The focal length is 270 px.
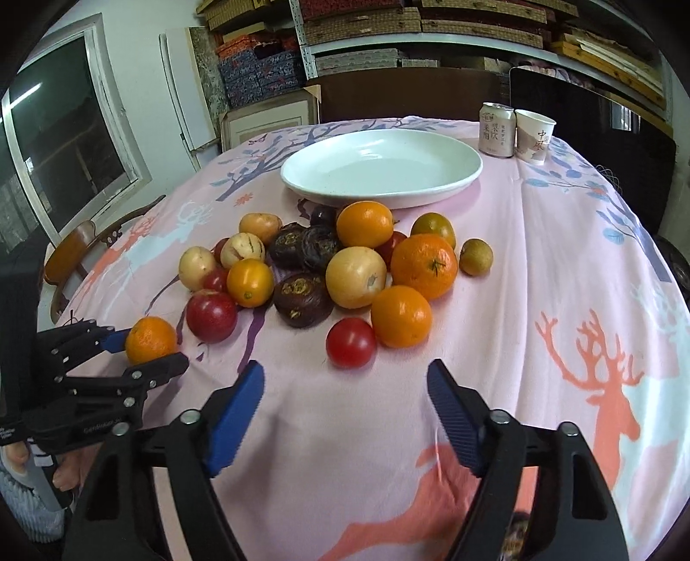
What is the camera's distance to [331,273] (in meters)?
0.17

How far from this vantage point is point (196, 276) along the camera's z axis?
0.685ft

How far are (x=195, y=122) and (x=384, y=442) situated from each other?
1.69 m

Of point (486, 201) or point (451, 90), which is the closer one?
point (486, 201)

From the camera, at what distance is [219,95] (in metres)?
1.14

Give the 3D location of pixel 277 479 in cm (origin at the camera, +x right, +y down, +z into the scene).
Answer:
(-3.7, 9.8, 11.3)

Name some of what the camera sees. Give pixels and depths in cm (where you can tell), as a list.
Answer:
- wooden chair (82, 250)
- drink can (497, 128): 31.2 cm
- paper cup (535, 136): 28.1 cm
- red tomato (350, 342): 14.4 cm

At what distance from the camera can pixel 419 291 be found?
163mm

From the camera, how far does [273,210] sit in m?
0.31

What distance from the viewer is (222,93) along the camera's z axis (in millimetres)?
1160

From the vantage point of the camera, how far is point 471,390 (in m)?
0.09

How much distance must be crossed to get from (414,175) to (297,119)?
1.10m

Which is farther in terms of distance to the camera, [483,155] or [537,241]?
[483,155]

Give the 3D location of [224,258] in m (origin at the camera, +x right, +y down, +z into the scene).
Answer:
(-0.104, -0.031, 0.208)

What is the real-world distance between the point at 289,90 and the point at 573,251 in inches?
58.95

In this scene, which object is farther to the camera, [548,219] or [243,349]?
[548,219]

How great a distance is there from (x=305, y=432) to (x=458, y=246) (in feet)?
0.61

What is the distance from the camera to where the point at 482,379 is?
0.13 m
